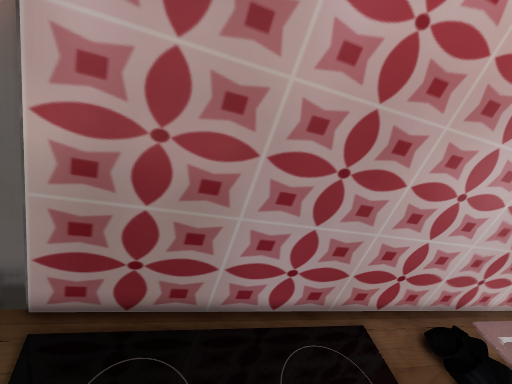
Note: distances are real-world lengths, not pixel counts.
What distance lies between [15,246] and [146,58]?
48.7 cm

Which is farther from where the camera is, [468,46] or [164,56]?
[468,46]

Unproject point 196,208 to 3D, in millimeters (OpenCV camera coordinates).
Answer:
(-83, 23, 426)

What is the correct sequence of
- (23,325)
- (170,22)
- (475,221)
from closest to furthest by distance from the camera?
(170,22) < (23,325) < (475,221)

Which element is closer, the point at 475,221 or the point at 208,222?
the point at 208,222

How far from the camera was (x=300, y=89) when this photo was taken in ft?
1.218

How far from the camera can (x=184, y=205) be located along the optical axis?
41.8cm

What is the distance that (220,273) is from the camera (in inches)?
19.95

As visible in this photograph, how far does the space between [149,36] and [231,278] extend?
0.377 metres

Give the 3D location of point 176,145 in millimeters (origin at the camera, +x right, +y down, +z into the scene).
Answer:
(-96, -56, 370)

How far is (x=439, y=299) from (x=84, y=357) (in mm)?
759

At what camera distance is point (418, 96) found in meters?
0.419

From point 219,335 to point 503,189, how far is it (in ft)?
1.925

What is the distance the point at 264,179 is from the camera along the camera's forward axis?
42.8 centimetres

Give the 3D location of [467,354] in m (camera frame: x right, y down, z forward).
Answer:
(0.418, 0.321, 0.602)

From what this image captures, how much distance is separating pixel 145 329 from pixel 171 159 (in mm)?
289

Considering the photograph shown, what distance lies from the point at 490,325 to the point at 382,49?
2.648 feet

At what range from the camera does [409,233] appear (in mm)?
577

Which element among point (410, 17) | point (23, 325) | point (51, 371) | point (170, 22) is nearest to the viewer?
point (170, 22)

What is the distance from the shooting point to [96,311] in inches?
19.00

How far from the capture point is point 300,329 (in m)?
0.577

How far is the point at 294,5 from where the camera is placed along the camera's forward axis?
0.320m
